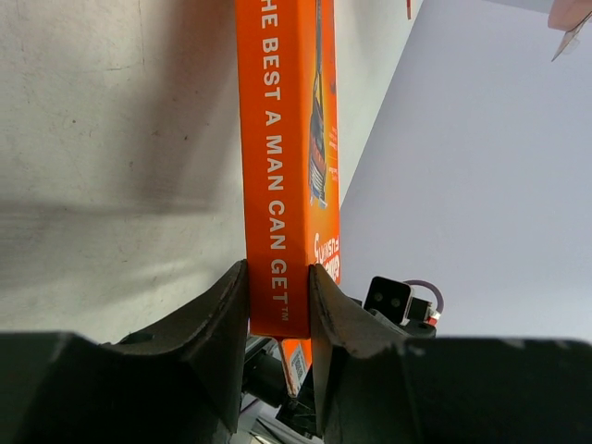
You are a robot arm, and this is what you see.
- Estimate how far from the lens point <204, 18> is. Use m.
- 0.177 m
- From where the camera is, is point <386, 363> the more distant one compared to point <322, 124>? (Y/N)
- N
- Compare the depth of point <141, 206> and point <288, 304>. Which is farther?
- Point <141, 206>
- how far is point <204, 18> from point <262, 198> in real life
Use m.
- 0.107 m
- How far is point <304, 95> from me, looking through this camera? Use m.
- 0.127 m
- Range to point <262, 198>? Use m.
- 0.133 m
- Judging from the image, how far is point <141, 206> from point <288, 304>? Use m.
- 0.101 m
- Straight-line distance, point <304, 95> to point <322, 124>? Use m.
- 0.037 m
